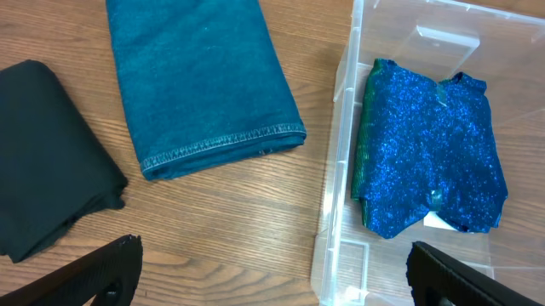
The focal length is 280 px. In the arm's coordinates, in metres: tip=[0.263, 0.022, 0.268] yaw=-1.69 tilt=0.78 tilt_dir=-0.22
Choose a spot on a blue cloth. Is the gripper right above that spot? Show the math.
Blue cloth: pixel (428, 168)
Spot straight below the gripper: (251, 247)
Gap right in the picture: about 0.232 m
Gap up in the picture: about 0.100 m
Picture right, in the arm's axes = (cos(yaw), sin(yaw)) = (cos(-1.69), sin(-1.69)) = (-0.119, -0.993)
Picture up, in the arm's axes = (-sin(yaw), cos(yaw)) = (0.993, -0.119)
Move = gap right * picture right + gap up * picture up = 0.232 * (-0.119, -0.993) + 0.100 * (0.993, -0.119) = (0.072, -0.242) m
Target = tip + move = (0.263, 0.022) + (0.072, -0.242) = (0.335, -0.220) m
Distance to move = sqrt(0.072^2 + (-0.242)^2) = 0.252 m
Lined up (within 0.02 m)? 0.252 >= 0.02, so no
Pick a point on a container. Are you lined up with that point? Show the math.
Container: pixel (445, 37)
Spot straight below the gripper: (251, 247)
Gap right in the picture: about 0.250 m
Gap up in the picture: about 0.268 m
Picture right, in the arm's axes = (cos(yaw), sin(yaw)) = (cos(-1.69), sin(-1.69)) = (-0.119, -0.993)
Picture up, in the arm's axes = (-sin(yaw), cos(yaw)) = (0.993, -0.119)
Move = gap right * picture right + gap up * picture up = 0.250 * (-0.119, -0.993) + 0.268 * (0.993, -0.119) = (0.236, -0.280) m
Target = tip + move = (0.263, 0.022) + (0.236, -0.280) = (0.499, -0.258) m
Distance to move = sqrt(0.236^2 + (-0.280)^2) = 0.366 m
Lined up (within 0.02 m)? 0.366 >= 0.02, so no
